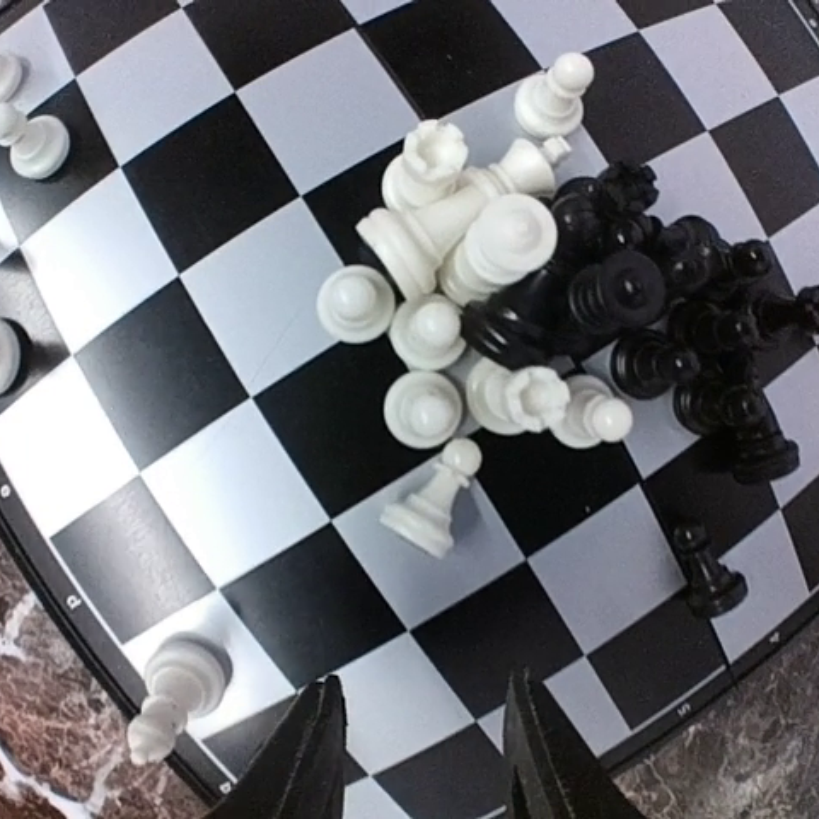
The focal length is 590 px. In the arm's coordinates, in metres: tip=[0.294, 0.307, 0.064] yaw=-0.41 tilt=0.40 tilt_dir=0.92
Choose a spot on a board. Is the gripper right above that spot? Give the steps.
Board: at (190, 464)
Spot straight below the gripper: (409, 629)
Error right in the picture ≈ -0.047 m
Error up in the picture ≈ 0.038 m
Picture right, in the arm's axes = (cos(yaw), sin(yaw)) = (cos(-0.41), sin(-0.41)) = (0.917, -0.399)
Picture up, in the arm's axes = (-sin(yaw), cos(yaw)) = (0.399, 0.917)
Move = error right × picture right + error up × picture up = -0.047 × (0.917, -0.399) + 0.038 × (0.399, 0.917) = (-0.028, 0.054) m
Target = tip + move = (0.294, 0.307) + (-0.028, 0.054) = (0.266, 0.361) m
Length of the move = √((-0.028)² + 0.054²) = 0.061 m
Lined up (within 0.02 m)? 0.061 ≥ 0.02, so no
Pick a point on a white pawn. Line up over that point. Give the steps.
White pawn: at (422, 519)
Spot straight below the gripper: (409, 629)
Error right in the picture ≈ 0.002 m
Error up in the picture ≈ 0.028 m
Picture right, in the arm's axes = (cos(yaw), sin(yaw)) = (cos(-0.41), sin(-0.41)) = (0.917, -0.399)
Picture up, in the arm's axes = (-sin(yaw), cos(yaw)) = (0.399, 0.917)
Move = error right × picture right + error up × picture up = 0.002 × (0.917, -0.399) + 0.028 × (0.399, 0.917) = (0.013, 0.025) m
Target = tip + move = (0.294, 0.307) + (0.013, 0.025) = (0.307, 0.332) m
Length of the move = √(0.013² + 0.025²) = 0.028 m
Lined up already (within 0.02 m)? 0.028 ≥ 0.02, so no
